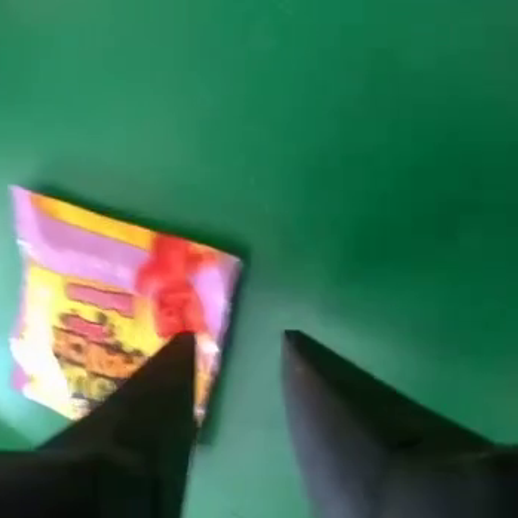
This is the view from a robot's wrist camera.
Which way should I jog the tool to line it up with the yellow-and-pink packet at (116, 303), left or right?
left
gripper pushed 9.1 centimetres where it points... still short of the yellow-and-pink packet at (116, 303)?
No
